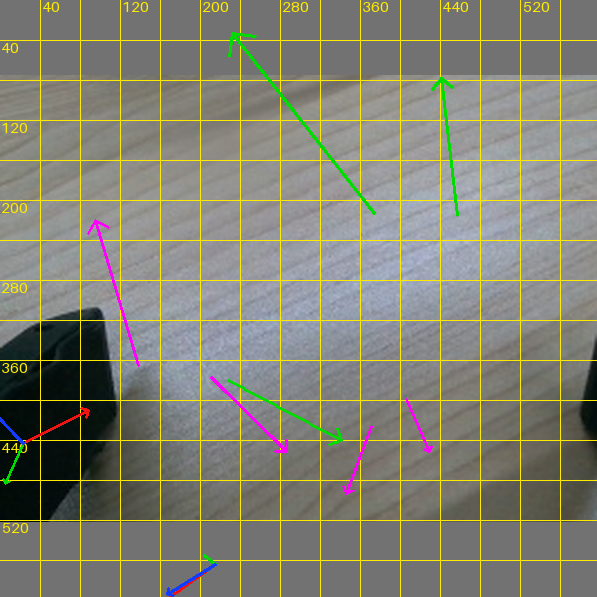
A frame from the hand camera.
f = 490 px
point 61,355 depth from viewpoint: 7.1 cm.
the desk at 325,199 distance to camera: 12.1 cm.
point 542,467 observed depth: 9.2 cm.
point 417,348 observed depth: 10.3 cm.
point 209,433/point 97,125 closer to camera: Point 209,433.
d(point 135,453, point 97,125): 9.0 cm.
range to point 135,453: 9.3 cm.
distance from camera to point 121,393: 9.9 cm.
